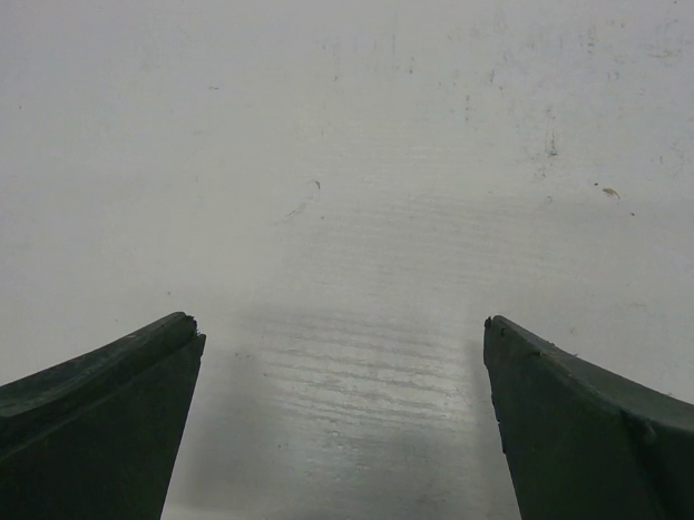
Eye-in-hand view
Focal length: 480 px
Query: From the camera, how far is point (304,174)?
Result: Its depth is about 0.206 meters.
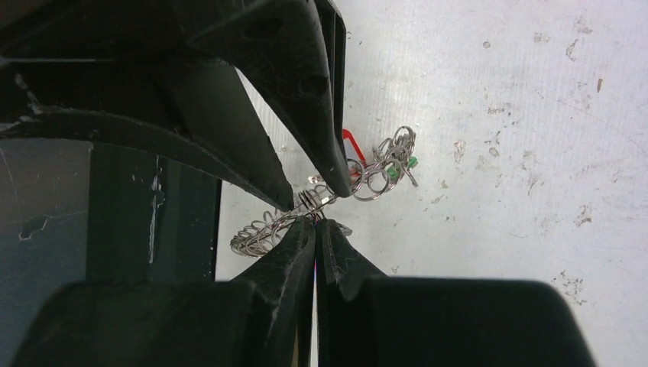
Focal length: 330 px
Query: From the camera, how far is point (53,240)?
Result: Its depth is about 0.344 meters.
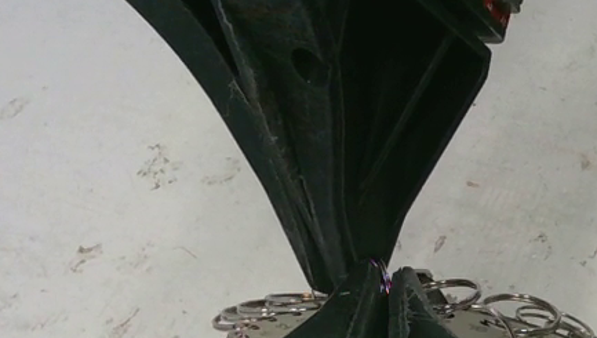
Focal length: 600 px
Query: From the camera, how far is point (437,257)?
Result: Its depth is about 0.310 meters.
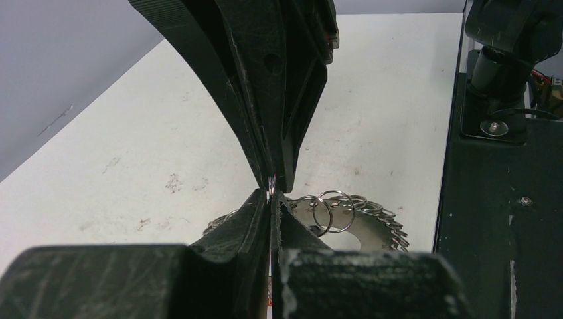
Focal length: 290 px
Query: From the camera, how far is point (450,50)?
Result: Its depth is about 0.494 meters.
